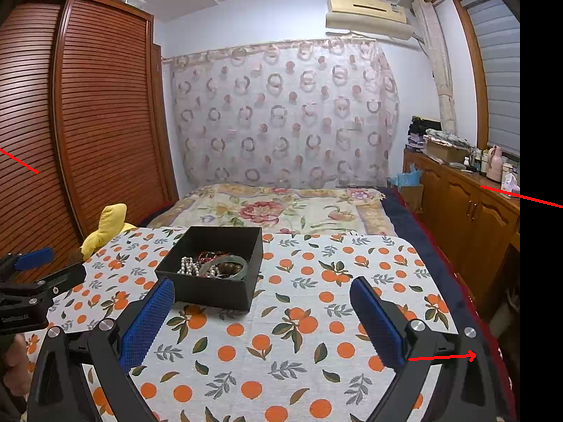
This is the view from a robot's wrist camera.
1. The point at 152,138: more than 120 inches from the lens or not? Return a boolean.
False
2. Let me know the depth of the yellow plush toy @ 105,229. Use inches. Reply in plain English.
The z-distance from the camera to the yellow plush toy @ 105,229 is 22.5 inches.
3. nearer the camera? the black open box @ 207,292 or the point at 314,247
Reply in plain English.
From the camera's viewpoint, the closer of the black open box @ 207,292 and the point at 314,247 is the black open box @ 207,292.
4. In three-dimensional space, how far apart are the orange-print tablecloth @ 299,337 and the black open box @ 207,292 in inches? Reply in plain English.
From the orange-print tablecloth @ 299,337 to the black open box @ 207,292 it is 5.0 inches.
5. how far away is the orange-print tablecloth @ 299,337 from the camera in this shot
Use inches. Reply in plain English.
Measured from the camera, the orange-print tablecloth @ 299,337 is 8.5 inches away.
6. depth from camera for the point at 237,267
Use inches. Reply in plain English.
In camera coordinates, the point at 237,267 has a depth of 12.2 inches.
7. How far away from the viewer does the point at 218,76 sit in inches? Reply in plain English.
As far as I can tell, the point at 218,76 is 73.9 inches from the camera.
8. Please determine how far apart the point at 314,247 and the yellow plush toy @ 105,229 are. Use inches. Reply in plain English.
The distance separating the point at 314,247 and the yellow plush toy @ 105,229 is roughly 24.8 inches.
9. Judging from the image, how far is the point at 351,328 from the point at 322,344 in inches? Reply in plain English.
The real-world distance between the point at 351,328 and the point at 322,344 is approximately 1.7 inches.
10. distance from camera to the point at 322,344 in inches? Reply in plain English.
The range from the camera to the point at 322,344 is 8.0 inches.
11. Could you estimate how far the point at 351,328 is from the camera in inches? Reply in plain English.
The point at 351,328 sits 8.5 inches from the camera.
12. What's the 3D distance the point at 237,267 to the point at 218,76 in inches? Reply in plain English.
The distance separating the point at 237,267 and the point at 218,76 is roughly 85.8 inches.
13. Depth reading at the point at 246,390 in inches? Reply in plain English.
Along the camera's viewing axis, the point at 246,390 is 6.2 inches out.
